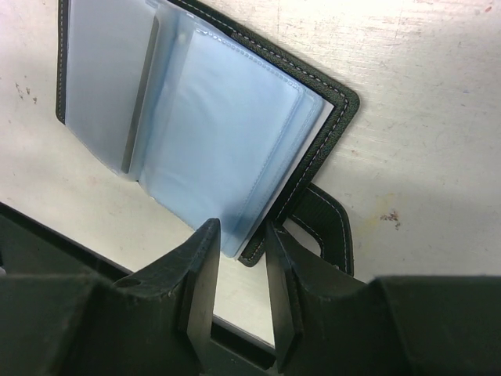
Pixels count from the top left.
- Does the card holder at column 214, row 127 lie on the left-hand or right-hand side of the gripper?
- Left.
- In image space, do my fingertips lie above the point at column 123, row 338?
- Yes.
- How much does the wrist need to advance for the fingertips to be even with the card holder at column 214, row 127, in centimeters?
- 2.6 cm.
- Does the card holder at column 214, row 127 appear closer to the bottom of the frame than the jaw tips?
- No.
